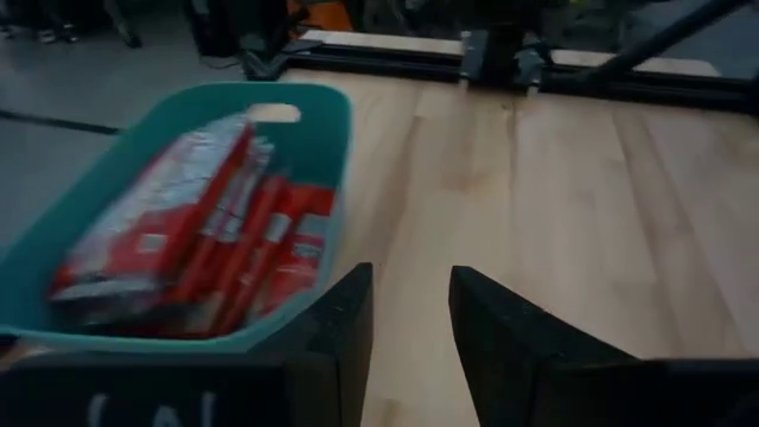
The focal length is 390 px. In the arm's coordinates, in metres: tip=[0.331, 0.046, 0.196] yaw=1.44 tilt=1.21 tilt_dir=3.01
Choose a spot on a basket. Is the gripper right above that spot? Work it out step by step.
Basket: pixel (311, 120)
Going straight down, the gripper lands: below the picture
Gap right in the picture ~ -0.084 m
Gap up in the picture ~ 0.292 m
Picture right, in the arm's axes = (cos(yaw), sin(yaw)) = (cos(1.44), sin(1.44)) = (0.130, 0.991)
Picture up, in the arm's axes = (-sin(yaw), cos(yaw)) = (-0.991, 0.130)
Move = gap right * picture right + gap up * picture up = -0.084 * (0.130, 0.991) + 0.292 * (-0.991, 0.130) = (-0.300, -0.045) m
Target = tip + move = (0.331, 0.046) + (-0.300, -0.045) = (0.031, 0.001) m
Length of the move = sqrt((-0.300)**2 + (-0.045)**2) = 0.303 m
Lined up (within 0.02 m)? 0.303 >= 0.02, so no
